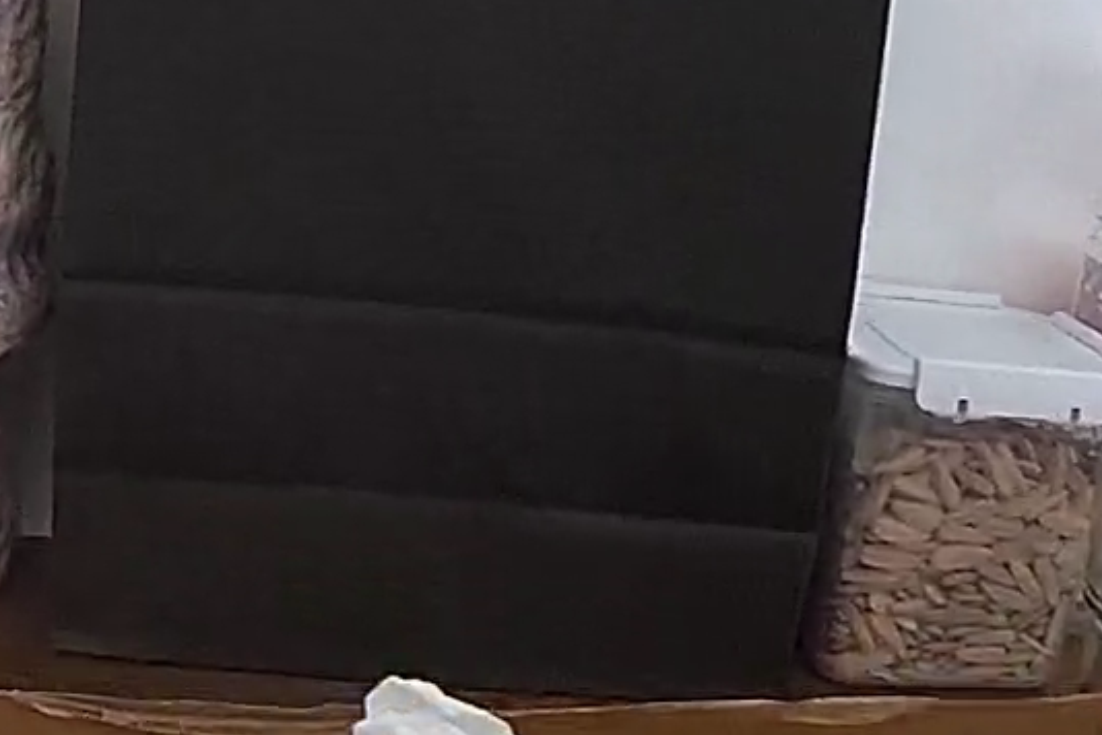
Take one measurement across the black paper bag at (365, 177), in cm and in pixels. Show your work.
Real span ≈ 25.3 cm
Edges: (64, 148), (863, 225)
Span in the image = √((863 − 64)² + (225 − 148)²) = 803 px
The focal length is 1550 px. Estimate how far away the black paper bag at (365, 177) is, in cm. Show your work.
Depth = focal length × real span ÷ span in the image = 1550 × 25.3 ÷ 803 = 48.8 cm
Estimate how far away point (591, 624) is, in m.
0.52
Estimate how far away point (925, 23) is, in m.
0.57
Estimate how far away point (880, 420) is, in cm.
50.5
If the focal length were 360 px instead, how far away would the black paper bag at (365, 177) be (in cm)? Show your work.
Depth = focal length × real span ÷ span in the image = 360 × 25.3 ÷ 803 = 11.3 cm
